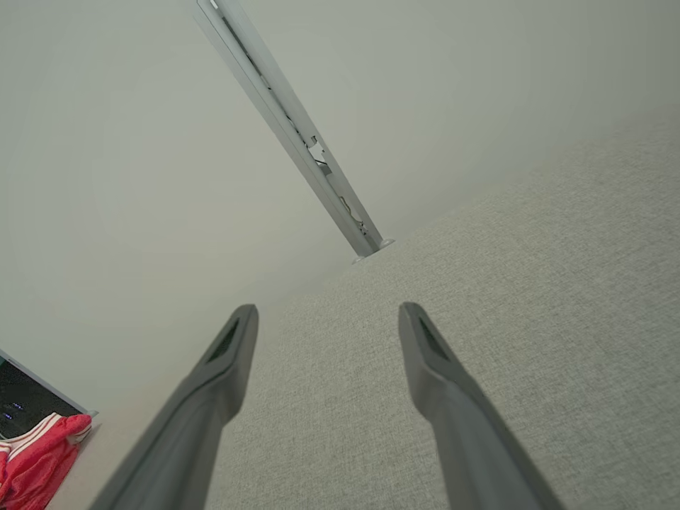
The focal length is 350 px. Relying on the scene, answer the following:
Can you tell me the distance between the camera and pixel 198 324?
2.789 ft

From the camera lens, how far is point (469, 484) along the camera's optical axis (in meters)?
0.062

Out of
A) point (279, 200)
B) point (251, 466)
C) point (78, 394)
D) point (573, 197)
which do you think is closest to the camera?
point (251, 466)

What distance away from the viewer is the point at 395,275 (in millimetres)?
383

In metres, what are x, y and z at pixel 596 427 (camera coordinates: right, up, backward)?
(0.124, -0.084, -0.171)

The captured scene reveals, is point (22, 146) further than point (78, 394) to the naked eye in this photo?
No

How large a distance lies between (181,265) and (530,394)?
0.740 meters

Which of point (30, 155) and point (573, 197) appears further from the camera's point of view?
point (30, 155)

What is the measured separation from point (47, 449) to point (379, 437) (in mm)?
515

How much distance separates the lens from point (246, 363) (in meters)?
0.089

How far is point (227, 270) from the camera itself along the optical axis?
2.563 ft

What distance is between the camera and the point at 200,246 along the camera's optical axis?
75.2 cm

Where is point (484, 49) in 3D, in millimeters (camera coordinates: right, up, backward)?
(245, 347, -595)

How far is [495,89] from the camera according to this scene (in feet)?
2.052

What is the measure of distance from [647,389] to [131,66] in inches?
30.37

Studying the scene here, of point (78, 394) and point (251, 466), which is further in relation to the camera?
point (78, 394)

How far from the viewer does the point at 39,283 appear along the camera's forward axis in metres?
0.785

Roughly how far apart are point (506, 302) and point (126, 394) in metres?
1.076

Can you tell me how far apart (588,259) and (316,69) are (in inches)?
20.82

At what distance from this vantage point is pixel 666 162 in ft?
0.991

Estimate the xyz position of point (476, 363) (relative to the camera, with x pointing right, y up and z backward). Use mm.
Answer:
(89, -72, -235)

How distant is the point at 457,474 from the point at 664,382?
0.564 feet

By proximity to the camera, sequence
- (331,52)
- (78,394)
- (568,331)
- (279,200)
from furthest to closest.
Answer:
1. (78,394)
2. (279,200)
3. (331,52)
4. (568,331)
